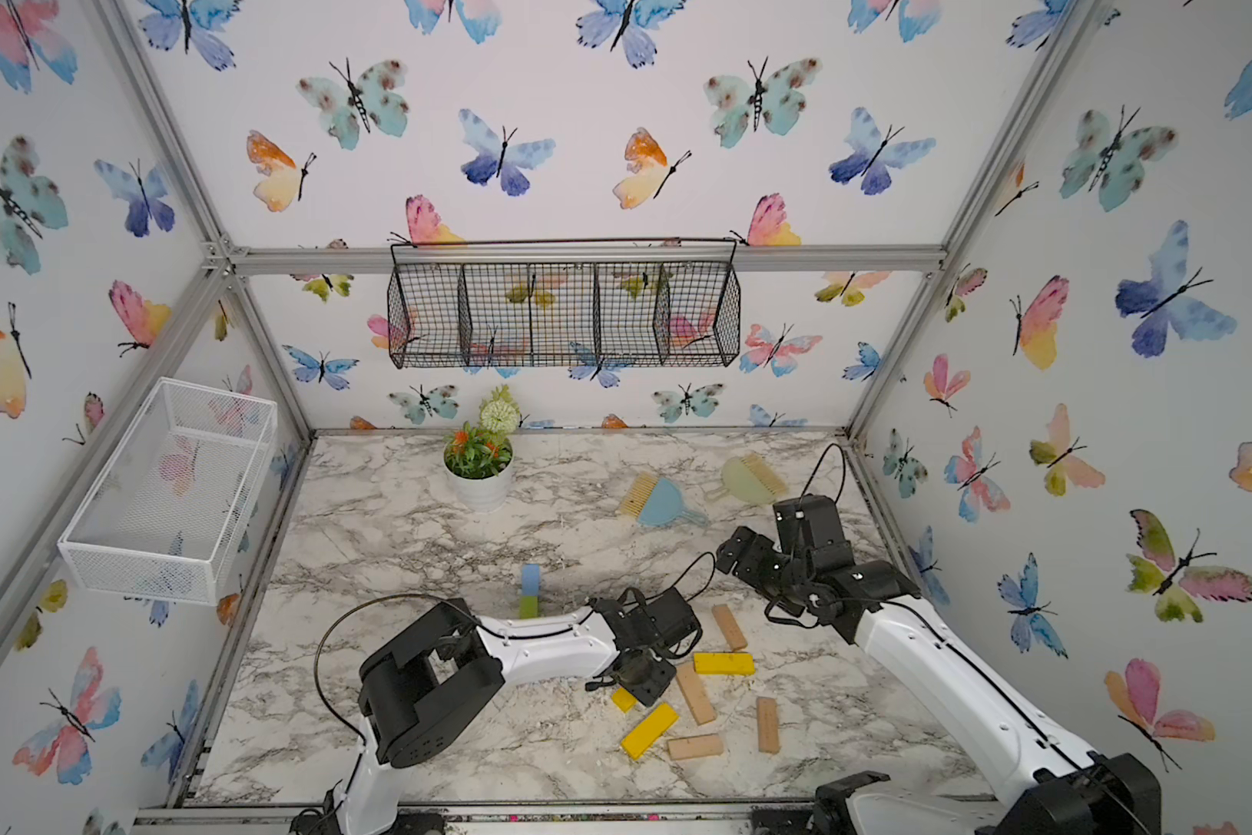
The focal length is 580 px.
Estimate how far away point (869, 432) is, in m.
1.234
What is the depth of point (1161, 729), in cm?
63.6
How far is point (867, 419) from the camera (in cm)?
121.9
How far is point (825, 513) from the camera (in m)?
0.628
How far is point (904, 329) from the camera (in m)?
1.057
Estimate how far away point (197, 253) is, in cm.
91.9
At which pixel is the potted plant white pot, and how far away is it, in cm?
(478, 458), 97.9 cm
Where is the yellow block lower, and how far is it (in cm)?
(649, 730), 84.4 cm
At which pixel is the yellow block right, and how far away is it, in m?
(705, 661), 0.910 m
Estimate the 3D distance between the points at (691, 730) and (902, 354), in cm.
79.2
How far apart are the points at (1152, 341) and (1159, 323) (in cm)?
1.9
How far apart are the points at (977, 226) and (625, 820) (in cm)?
102.8
